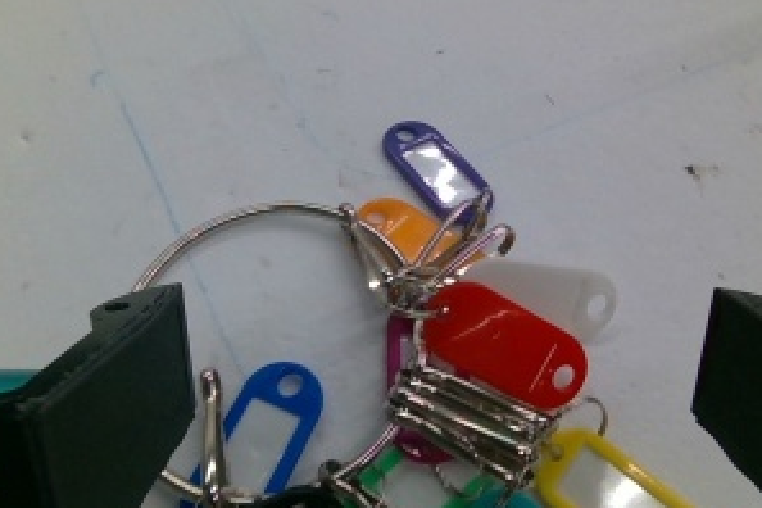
Planning a pinch grasp on the red tag: how wide is it?
A) 92 millimeters
B) 10 millimeters
C) 21 millimeters
D) 44 millimeters
-> C
How much length does the red tag have?
A) 45 millimeters
B) 83 millimeters
-> A
From where this photo was taken, how far away is the red tag?
A) 562 millimeters
B) 283 millimeters
C) 1118 millimeters
D) 143 millimeters
-> D
